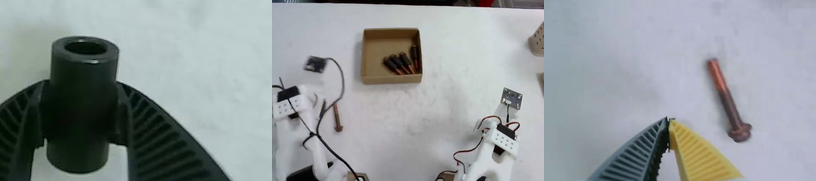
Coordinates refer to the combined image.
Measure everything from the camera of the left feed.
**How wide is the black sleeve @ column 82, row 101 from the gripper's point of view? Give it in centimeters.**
The black sleeve @ column 82, row 101: about 2.0 centimeters.

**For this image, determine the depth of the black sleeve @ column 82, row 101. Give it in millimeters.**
113 millimeters or so.

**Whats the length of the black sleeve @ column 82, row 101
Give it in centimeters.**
Looks like 4.0 centimeters.

